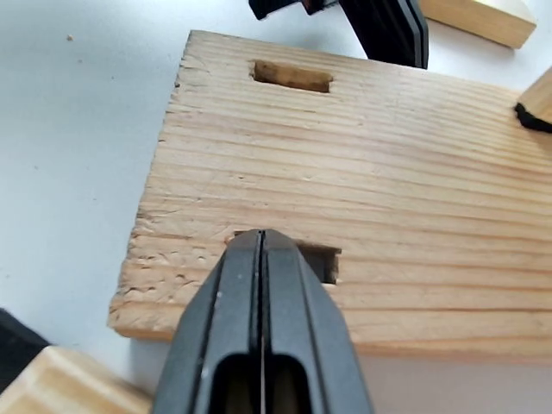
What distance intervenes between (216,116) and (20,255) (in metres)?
0.098

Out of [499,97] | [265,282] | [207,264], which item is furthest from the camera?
[499,97]

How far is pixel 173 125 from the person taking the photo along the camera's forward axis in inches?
4.46

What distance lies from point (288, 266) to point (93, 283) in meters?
0.081

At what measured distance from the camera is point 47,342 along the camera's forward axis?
0.094 m

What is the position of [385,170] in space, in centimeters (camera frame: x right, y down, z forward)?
(5.2, -2.3, 11.7)

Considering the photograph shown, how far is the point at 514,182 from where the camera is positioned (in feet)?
0.403

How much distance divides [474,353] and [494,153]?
9.6 cm

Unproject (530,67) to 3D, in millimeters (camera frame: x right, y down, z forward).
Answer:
(216, -127, 210)

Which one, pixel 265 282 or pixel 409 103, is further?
pixel 409 103

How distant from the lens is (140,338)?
0.086m

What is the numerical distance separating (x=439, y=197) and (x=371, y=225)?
3.6cm

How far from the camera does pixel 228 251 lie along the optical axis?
85 mm

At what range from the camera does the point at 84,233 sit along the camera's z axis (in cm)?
11.1

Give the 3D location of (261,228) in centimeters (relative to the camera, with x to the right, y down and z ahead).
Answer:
(-0.3, 0.2, 10.1)

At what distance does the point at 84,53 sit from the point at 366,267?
0.188 meters

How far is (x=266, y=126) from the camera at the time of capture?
11.9cm

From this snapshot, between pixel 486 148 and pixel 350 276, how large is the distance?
0.332ft

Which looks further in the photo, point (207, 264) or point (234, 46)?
point (234, 46)

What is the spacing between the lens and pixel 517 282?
0.102 metres

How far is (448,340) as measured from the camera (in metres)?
0.090

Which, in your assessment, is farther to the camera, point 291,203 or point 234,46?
point 234,46

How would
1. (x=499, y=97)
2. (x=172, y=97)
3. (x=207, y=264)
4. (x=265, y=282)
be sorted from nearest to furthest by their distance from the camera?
1. (x=265, y=282)
2. (x=207, y=264)
3. (x=172, y=97)
4. (x=499, y=97)
